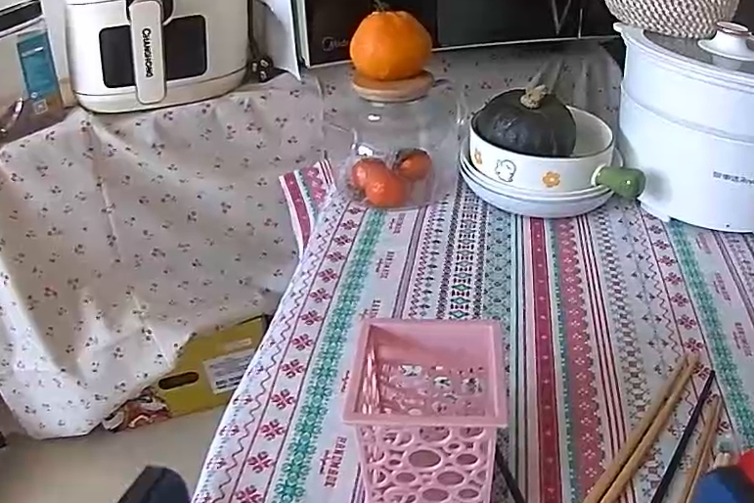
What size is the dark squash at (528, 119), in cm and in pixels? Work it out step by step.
True span ≈ 9.8 cm
Edge pixels: (477, 113), (575, 125)
Span in the image = √((575 − 477)² + (125 − 113)²) = 99 px
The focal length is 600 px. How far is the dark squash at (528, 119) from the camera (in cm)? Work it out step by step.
Depth = focal length × true span / span in the image = 600 × 9.8 / 99 = 59.4 cm
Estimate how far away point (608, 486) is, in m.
0.347
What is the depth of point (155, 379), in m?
0.671
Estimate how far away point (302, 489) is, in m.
0.350
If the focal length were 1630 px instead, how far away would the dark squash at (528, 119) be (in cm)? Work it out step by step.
Depth = focal length × true span / span in the image = 1630 × 9.8 / 99 = 161.4 cm
